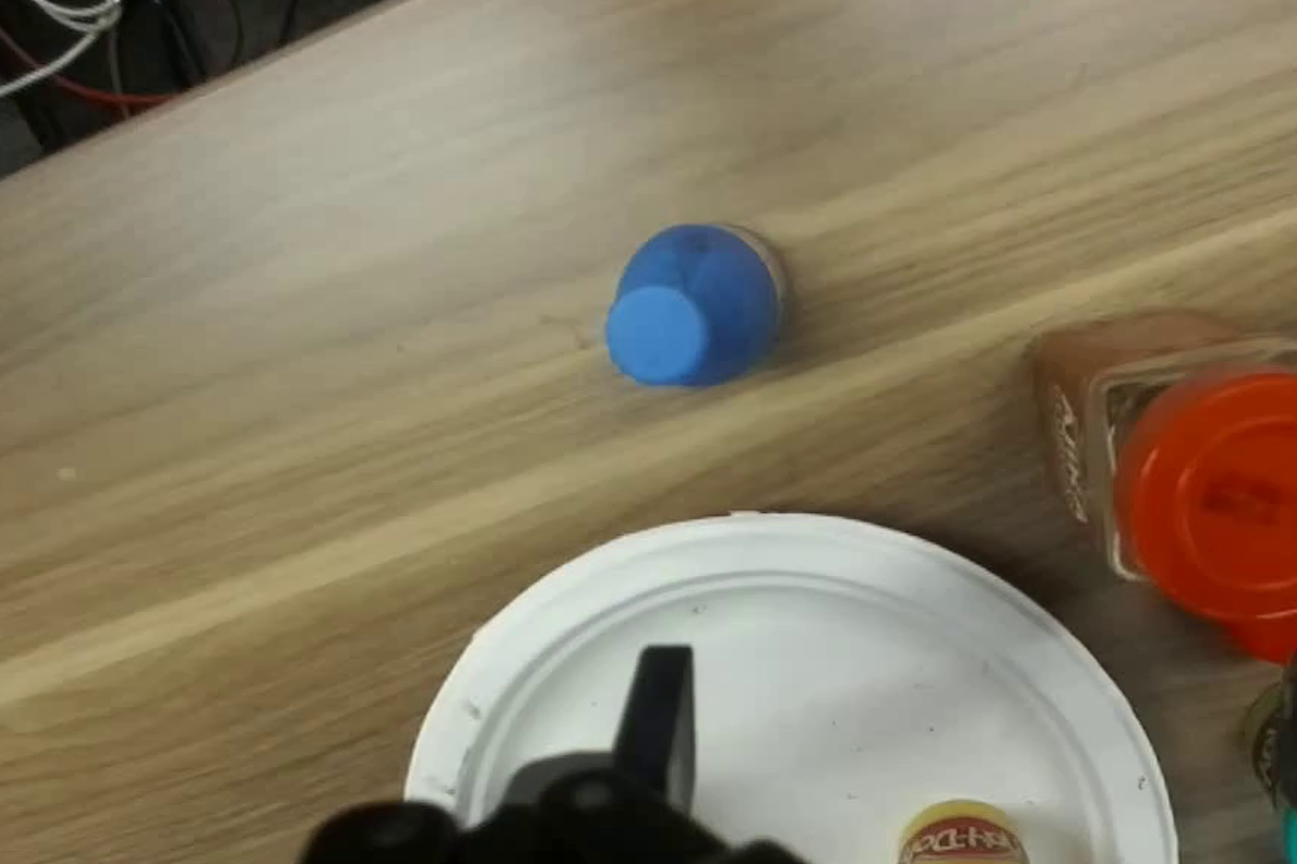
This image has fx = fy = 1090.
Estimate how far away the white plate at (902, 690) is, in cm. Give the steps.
Actual span ≈ 18.5 cm
Opposite edges: (478, 634), (1161, 776)
Span in pixels = √((1161 − 478)² + (776 − 634)²) = 698 px
Distance = focal length × actual span / span in pixels = 1090 × 18.5 / 698 = 28.9 cm
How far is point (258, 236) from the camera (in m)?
0.29
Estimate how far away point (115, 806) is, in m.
0.34
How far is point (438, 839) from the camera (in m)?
0.11
